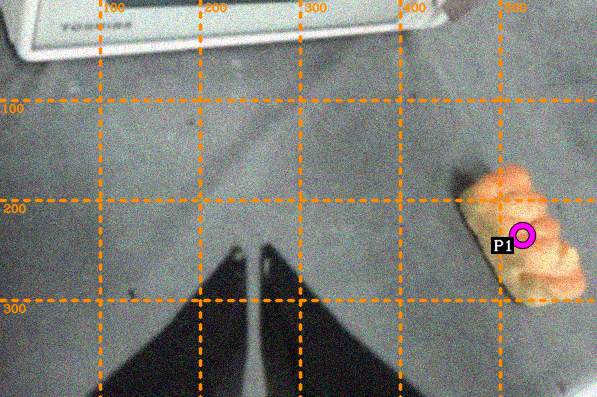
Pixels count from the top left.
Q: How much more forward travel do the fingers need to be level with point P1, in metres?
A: 0.240 m
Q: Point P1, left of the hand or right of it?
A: right
